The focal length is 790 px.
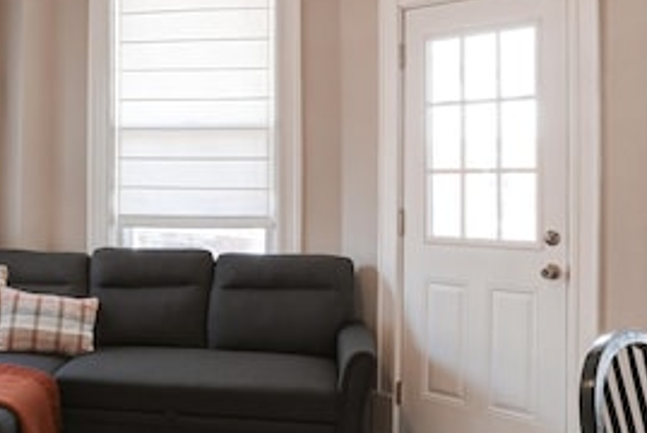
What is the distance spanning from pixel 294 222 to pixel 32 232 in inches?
55.5

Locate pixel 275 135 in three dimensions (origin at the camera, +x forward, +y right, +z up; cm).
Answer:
(403, -26, 41)

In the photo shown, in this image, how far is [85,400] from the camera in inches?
127

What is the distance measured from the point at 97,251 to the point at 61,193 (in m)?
0.46

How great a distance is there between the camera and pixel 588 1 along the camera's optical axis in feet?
10.6

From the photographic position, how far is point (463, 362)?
3.67m

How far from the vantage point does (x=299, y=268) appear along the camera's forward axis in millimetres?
3838

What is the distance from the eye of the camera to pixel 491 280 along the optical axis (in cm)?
357

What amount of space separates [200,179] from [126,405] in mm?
1319

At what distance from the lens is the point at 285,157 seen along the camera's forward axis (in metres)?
4.03

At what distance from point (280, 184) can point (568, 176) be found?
1352 millimetres

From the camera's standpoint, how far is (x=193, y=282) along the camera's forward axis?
12.7 feet

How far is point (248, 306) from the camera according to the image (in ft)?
12.4

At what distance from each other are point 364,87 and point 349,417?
1.55m

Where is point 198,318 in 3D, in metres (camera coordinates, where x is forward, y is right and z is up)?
(3.82, -0.62, -0.50)

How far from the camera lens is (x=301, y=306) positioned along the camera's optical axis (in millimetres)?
3779

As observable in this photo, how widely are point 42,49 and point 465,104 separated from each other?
220 cm

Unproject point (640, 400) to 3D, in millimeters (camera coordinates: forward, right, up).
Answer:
(1590, 550, -326)
